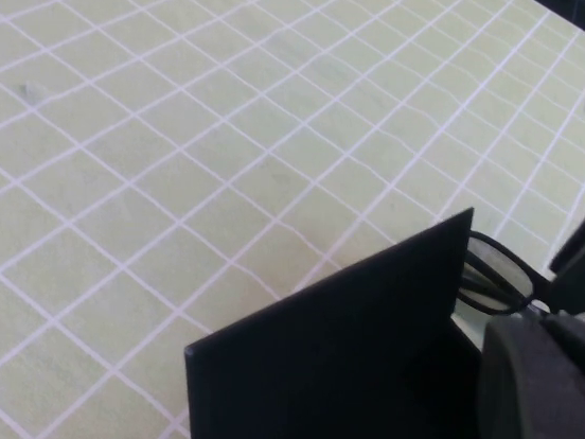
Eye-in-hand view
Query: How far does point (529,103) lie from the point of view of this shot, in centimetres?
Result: 58.2 cm
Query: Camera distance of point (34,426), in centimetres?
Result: 28.2 cm
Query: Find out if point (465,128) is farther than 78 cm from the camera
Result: no
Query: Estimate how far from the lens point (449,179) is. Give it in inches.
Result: 18.8 in
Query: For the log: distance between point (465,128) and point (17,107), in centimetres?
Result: 33.6 cm
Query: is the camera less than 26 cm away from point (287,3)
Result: no
